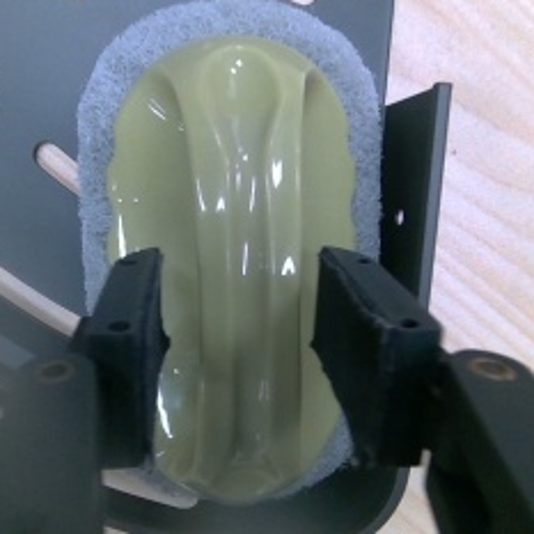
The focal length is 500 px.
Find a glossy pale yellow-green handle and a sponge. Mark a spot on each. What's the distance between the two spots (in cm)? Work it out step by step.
Glossy pale yellow-green handle: pixel (232, 170), depth ≈ 9.2 cm
Sponge: pixel (191, 24), depth ≈ 10.5 cm
Gap across the image ≈ 3.4 cm
Depth gap = 10.5 − 9.2 = 1.3 cm
Distance = √(gap across the image² + depth gap²) = √(3.4² + 1.3²) = 3.6 cm
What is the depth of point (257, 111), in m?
0.092
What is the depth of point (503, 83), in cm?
14.9
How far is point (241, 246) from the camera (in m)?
0.093
